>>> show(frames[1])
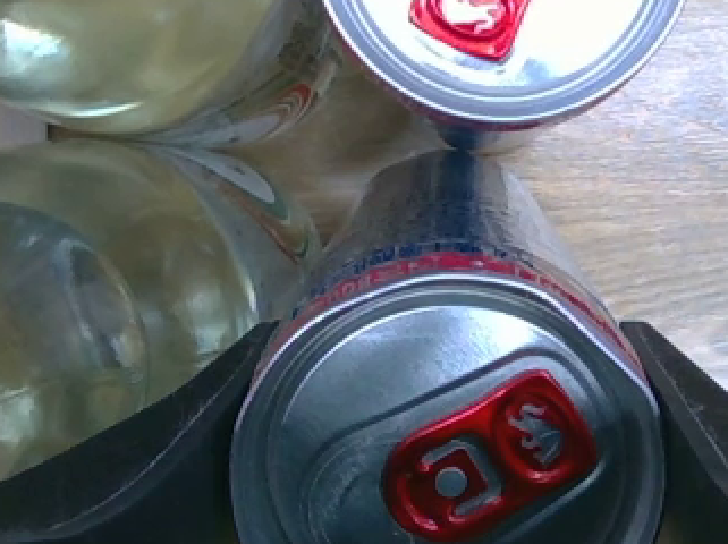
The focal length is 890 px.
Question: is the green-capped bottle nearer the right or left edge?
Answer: left

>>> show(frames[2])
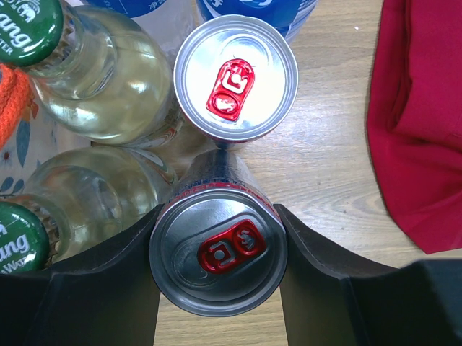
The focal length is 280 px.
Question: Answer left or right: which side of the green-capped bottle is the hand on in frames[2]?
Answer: right

